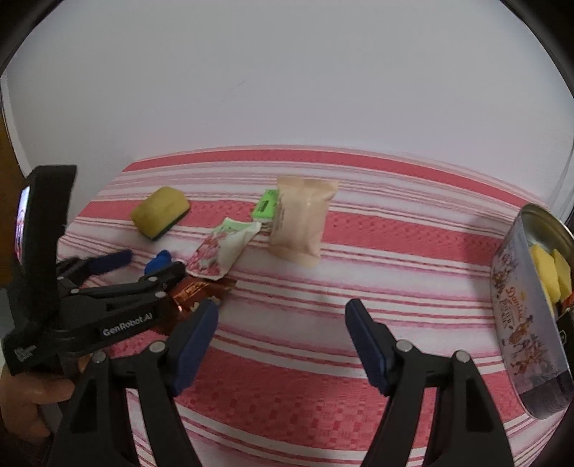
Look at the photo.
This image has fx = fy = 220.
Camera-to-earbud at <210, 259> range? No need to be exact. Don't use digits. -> can't see any earbud
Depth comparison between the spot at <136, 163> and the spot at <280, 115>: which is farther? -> the spot at <136, 163>
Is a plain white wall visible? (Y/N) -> Y
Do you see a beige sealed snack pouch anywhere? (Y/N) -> Y
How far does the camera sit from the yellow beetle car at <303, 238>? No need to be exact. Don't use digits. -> no yellow beetle car in view
